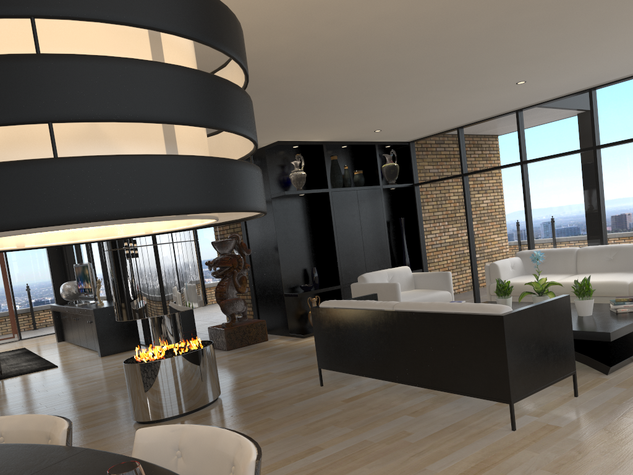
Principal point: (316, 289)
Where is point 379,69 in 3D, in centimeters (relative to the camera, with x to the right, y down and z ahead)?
(55, -190, 470)

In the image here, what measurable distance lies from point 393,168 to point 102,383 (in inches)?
212

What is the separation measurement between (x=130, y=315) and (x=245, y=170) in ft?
13.4

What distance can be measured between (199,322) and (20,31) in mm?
7611

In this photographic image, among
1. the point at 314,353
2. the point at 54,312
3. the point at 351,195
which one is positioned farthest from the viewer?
the point at 54,312

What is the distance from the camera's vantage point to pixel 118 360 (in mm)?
7763

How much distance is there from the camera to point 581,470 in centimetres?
285

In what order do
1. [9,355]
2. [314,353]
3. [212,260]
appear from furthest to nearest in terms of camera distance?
[9,355], [212,260], [314,353]

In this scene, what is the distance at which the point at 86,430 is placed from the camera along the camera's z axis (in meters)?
4.64

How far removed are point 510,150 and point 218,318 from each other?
483 cm

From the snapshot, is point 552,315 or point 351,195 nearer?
point 552,315

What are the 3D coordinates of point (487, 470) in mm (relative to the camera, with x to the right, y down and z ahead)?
(935, 987, 2984)

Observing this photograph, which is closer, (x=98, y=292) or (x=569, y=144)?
(x=569, y=144)

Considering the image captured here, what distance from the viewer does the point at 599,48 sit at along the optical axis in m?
4.92

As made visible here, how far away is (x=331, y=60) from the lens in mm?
4304

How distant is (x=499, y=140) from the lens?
770cm

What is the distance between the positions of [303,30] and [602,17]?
2305 millimetres

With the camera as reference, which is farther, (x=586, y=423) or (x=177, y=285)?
(x=177, y=285)

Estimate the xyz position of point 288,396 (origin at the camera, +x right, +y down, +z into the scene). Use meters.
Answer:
(-0.25, 0.96, 4.88)

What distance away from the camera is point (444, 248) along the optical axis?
345 inches

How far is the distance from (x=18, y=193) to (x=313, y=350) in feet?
20.6

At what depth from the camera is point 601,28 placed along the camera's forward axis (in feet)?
14.3

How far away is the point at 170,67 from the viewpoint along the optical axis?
589 mm
